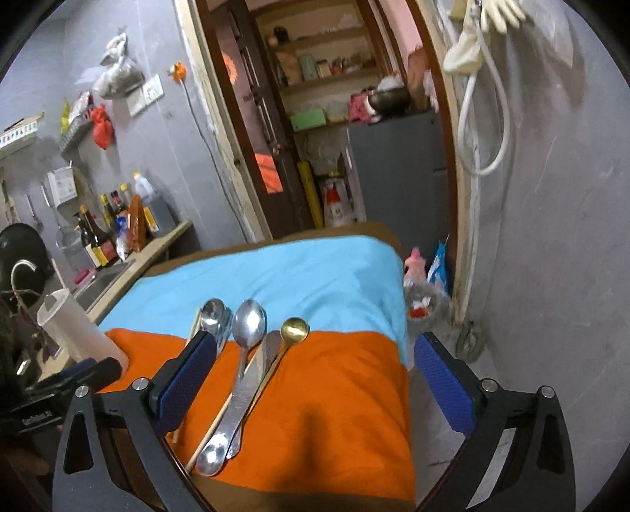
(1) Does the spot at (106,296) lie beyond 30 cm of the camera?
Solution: Yes
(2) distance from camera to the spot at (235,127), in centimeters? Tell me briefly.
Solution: The spot at (235,127) sits 66.4 cm from the camera.
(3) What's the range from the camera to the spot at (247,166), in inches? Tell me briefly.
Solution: The depth of the spot at (247,166) is 29.0 in.
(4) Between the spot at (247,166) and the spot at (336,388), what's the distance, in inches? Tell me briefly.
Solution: The estimated distance from the spot at (336,388) to the spot at (247,166) is 29.1 in.
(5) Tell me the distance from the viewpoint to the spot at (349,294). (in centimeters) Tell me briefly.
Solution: From the viewpoint of this photo, the spot at (349,294) is 25.3 cm away.
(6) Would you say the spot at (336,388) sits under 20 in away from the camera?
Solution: Yes
